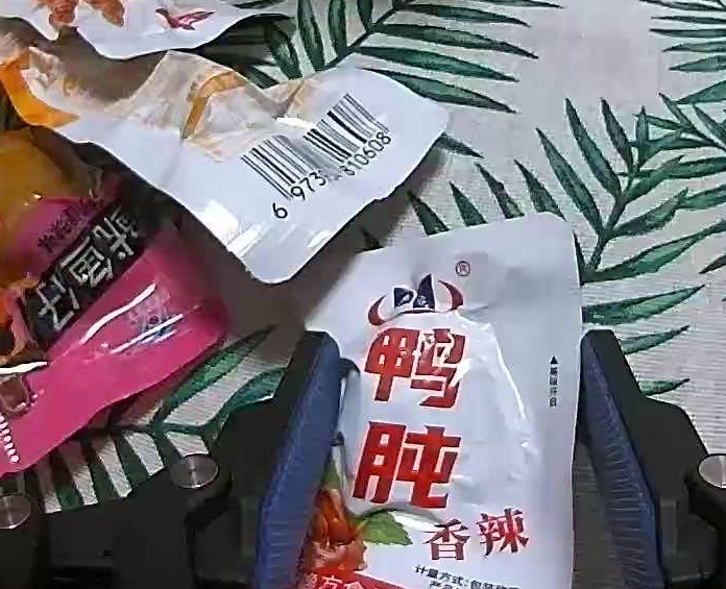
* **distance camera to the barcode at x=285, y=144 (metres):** 0.137
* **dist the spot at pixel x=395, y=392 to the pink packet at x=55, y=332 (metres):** 0.085
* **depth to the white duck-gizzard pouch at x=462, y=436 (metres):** 0.117
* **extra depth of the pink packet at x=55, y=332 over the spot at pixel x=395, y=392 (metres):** 0.022
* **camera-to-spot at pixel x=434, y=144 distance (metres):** 0.166
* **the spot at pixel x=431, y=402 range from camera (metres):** 0.121
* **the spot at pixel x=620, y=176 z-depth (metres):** 0.152
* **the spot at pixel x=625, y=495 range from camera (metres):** 0.082
